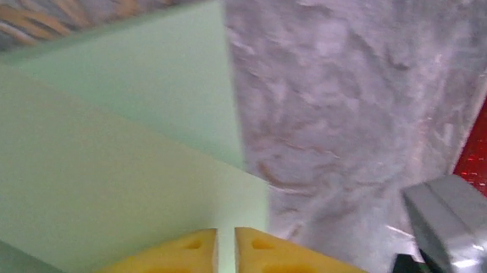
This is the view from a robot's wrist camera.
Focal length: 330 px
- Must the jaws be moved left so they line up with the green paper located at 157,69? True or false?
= true
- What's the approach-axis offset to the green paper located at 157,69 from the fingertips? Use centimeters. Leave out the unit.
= 1.1
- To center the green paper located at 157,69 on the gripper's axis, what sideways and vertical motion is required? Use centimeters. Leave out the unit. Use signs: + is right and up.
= -1.7, 4.8
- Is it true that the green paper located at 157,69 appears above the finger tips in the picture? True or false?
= true
